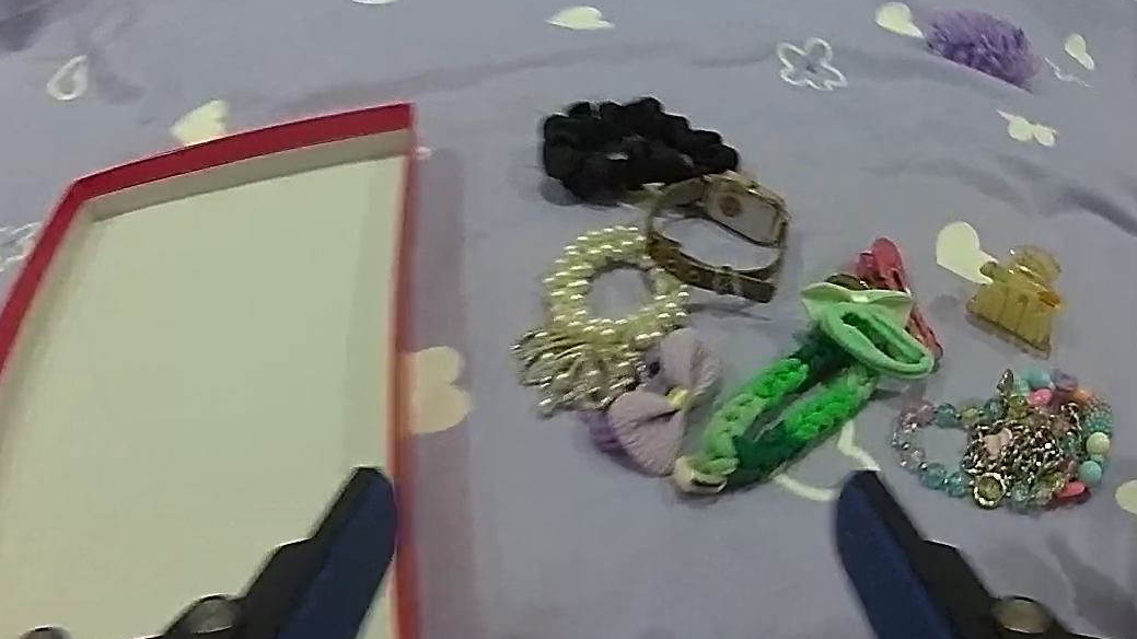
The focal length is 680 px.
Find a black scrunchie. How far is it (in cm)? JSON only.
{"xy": [602, 152], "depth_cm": 29.4}
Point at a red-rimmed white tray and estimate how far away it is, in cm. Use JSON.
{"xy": [188, 369], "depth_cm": 23.6}
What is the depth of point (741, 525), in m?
0.197
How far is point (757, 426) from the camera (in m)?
0.219
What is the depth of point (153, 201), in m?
0.304
